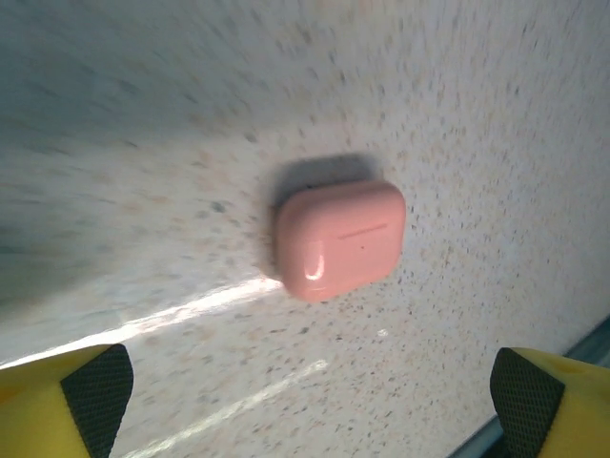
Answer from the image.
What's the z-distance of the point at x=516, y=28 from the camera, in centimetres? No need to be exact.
20 centimetres.
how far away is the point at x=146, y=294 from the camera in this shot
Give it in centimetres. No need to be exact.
12 centimetres.
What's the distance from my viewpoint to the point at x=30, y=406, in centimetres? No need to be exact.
7 centimetres.
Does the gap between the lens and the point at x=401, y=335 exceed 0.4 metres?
No.
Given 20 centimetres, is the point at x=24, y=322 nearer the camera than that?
Yes.
